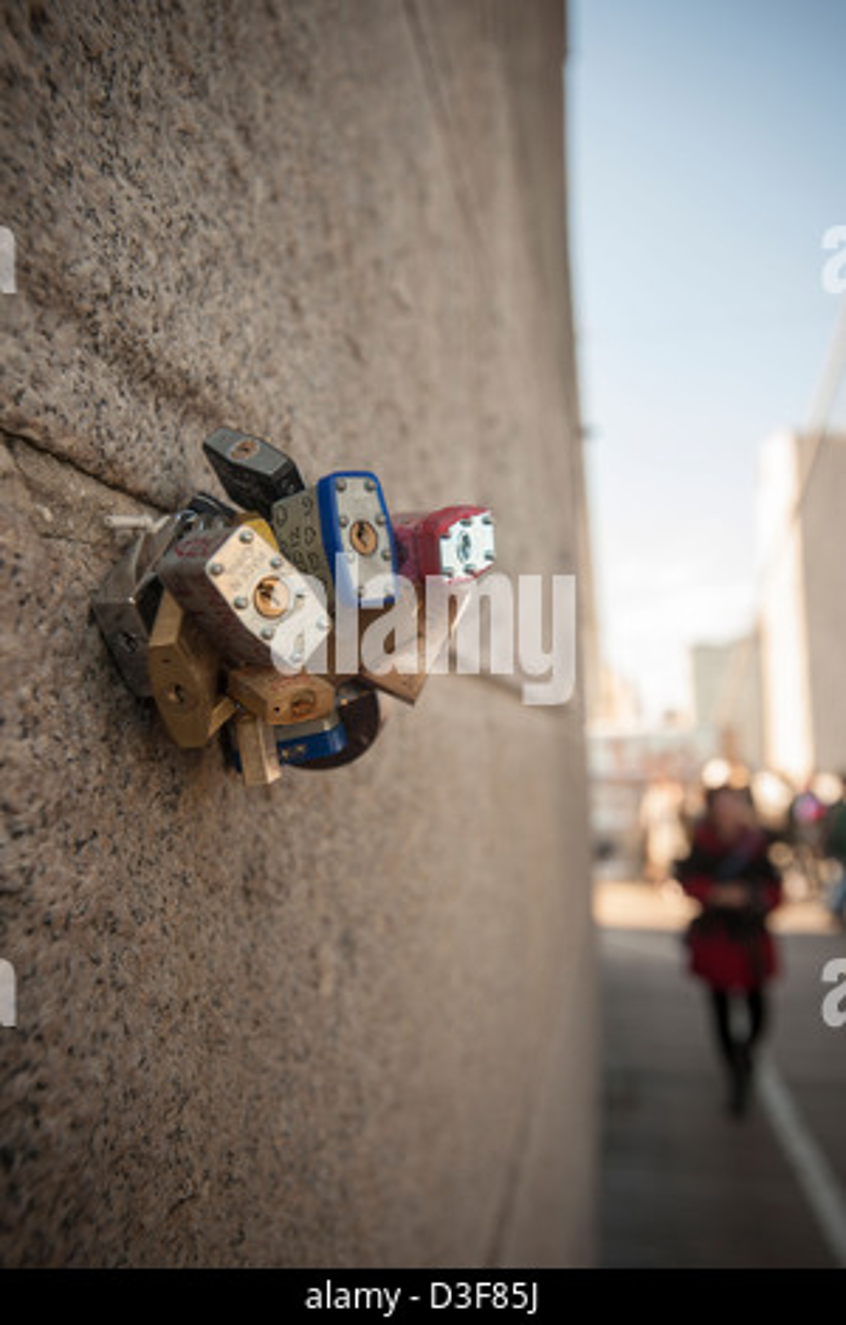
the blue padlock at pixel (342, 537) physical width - 2 inches
